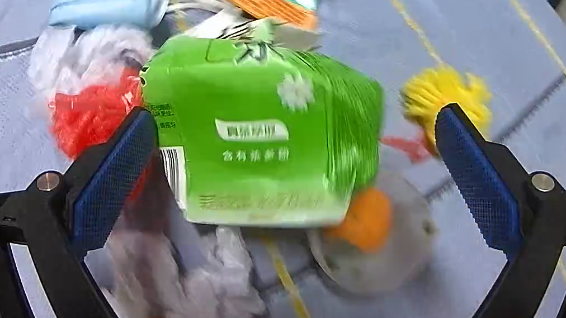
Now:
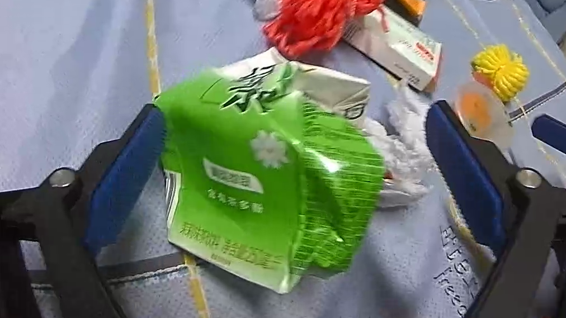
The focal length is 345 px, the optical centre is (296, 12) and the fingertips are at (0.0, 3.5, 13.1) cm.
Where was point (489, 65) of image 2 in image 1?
[424, 103]
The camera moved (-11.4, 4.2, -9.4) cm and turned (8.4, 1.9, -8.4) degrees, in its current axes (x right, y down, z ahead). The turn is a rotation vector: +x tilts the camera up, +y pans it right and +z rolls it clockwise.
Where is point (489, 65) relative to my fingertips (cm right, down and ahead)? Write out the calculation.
Same point in image 1: (424, 103)
Lens distortion: large, but it mostly cancels out here
With the camera's turn undone = (424, 103) rotated by (-8.4, -1.9, 8.4) degrees = (399, 176)
Shift in y = 176 - 65 = 111 px
Pixels from centre = 176 - 12 = 164 px
Depth = (focal length × move down - pixels from centre × move ahead) / shift = (345 × 4.2 - 164 × (-9.4)) / 111 = (1449 - (-1541.6)) / 111 = 2990.6 / 111 = 26.9 cm
Right of the camera ≈ 17.0 cm
Down from the camera ≈ 4.7 cm
Offset = (right, down, depth) - fingertips = (17.0, 4.7, 26.9) - (0.0, 3.5, 13.1) = (17.0, 1.2, 13.8) cm
Between the fingers? no
